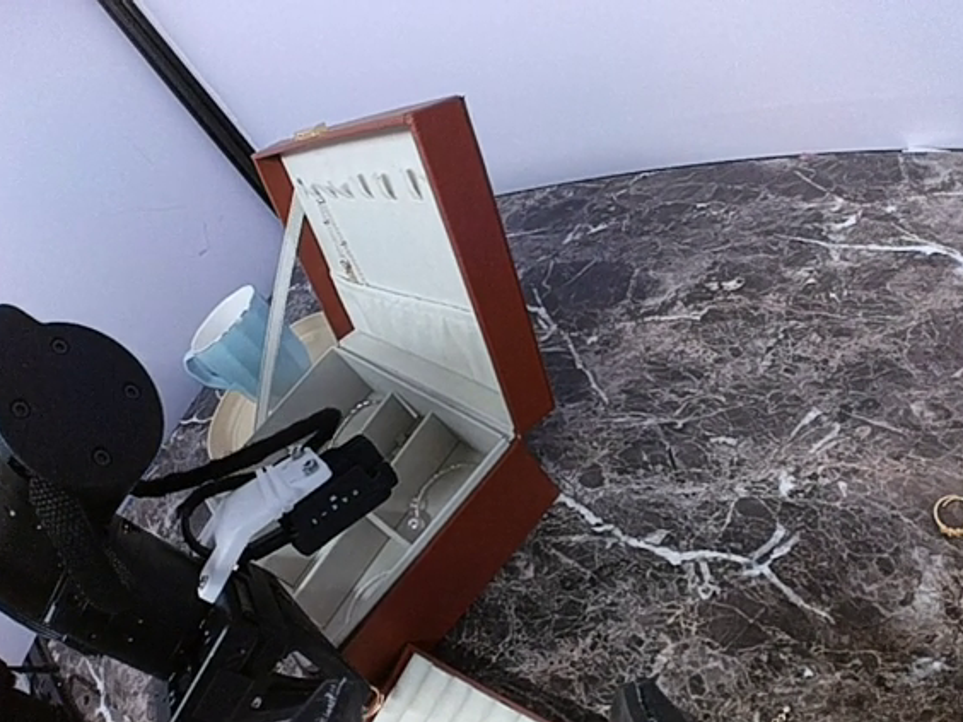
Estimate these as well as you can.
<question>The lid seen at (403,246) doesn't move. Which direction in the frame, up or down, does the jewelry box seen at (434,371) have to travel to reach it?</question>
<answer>up</answer>
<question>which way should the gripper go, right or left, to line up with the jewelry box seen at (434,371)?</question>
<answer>left</answer>
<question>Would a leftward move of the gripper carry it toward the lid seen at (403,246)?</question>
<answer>Yes</answer>
